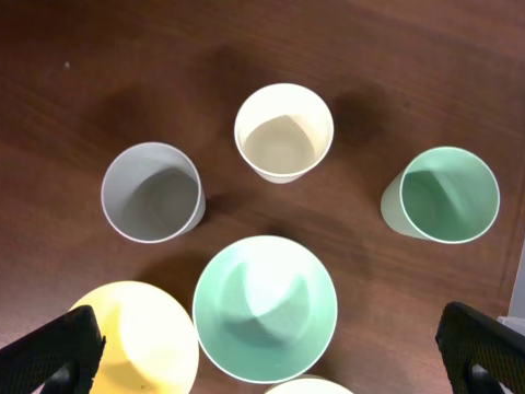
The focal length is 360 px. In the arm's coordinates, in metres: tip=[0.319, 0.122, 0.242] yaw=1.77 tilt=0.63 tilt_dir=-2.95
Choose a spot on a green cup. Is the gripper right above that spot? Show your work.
Green cup: pixel (266, 304)
Going straight down, the gripper lands at: (270, 278)
Gap right in the picture ≈ -0.004 m
Gap up in the picture ≈ -0.025 m
Picture right, in the arm's axes = (cos(yaw), sin(yaw)) = (cos(1.77), sin(1.77)) = (-0.198, 0.980)
Picture up, in the arm's axes = (-sin(yaw), cos(yaw)) = (-0.980, -0.198)
Move = gap right × picture right + gap up × picture up = -0.004 × (-0.198, 0.980) + (-0.025) × (-0.980, -0.198) = (0.025, 0.001) m
Goal = tip + move = (0.319, 0.122) + (0.025, 0.001) = (0.344, 0.123) m
Length of the move = √(0.025² + 0.001²) = 0.025 m
Lined up (within 0.02 m)? 0.025 ≥ 0.02, so no
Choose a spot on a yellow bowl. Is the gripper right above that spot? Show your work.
Yellow bowl: pixel (149, 360)
Going straight down, the gripper lands at: (270, 278)
Gap right in the picture ≈ -0.113 m
Gap up in the picture ≈ -0.077 m
Picture right, in the arm's axes = (cos(yaw), sin(yaw)) = (cos(1.77), sin(1.77)) = (-0.198, 0.980)
Picture up, in the arm's axes = (-sin(yaw), cos(yaw)) = (-0.980, -0.198)
Move = gap right × picture right + gap up × picture up = -0.113 × (-0.198, 0.980) + (-0.077) × (-0.980, -0.198) = (0.098, -0.095) m
Goal = tip + move = (0.319, 0.122) + (0.098, -0.095) = (0.417, 0.027) m
Length of the move = √(0.098² + (-0.095)²) = 0.136 m
Lined up (within 0.02 m)? 0.136 ≥ 0.02, so no
